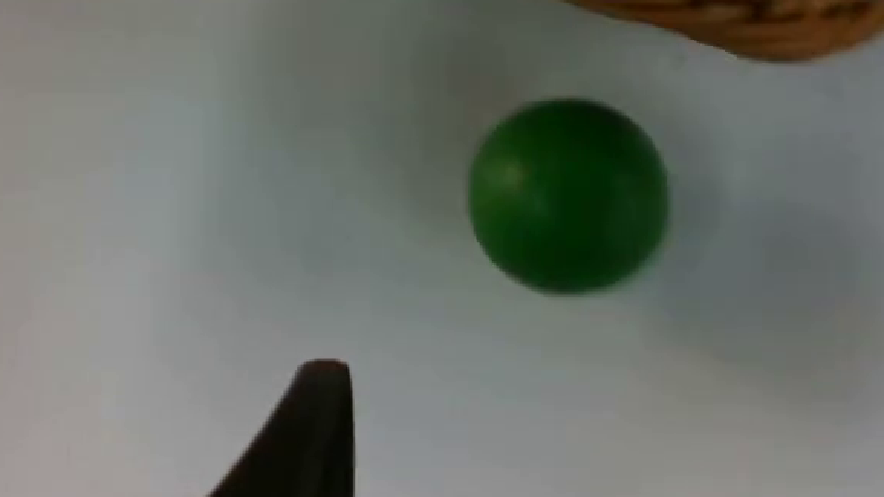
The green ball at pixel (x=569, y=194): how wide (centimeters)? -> 4.3
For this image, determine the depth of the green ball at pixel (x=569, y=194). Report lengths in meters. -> 0.195
